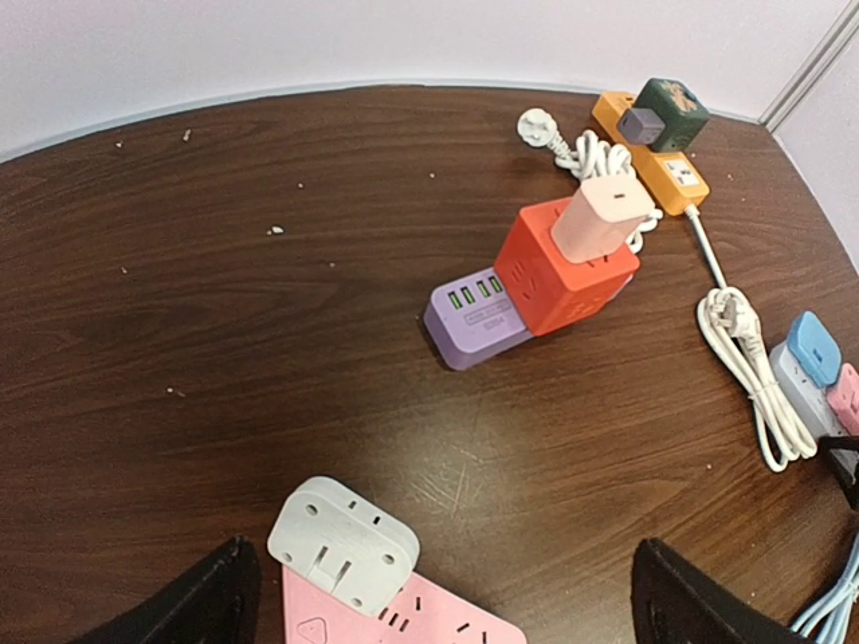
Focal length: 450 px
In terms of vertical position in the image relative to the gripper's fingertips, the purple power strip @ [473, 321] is further up.
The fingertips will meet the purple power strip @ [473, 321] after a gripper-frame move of 0.7 inches to the right, 0.9 inches down and 7.9 inches forward.
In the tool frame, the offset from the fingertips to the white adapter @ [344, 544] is 1.8 inches to the left, 2.9 inches down and 2.6 inches forward.
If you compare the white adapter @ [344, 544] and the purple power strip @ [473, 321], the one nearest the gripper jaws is the white adapter.
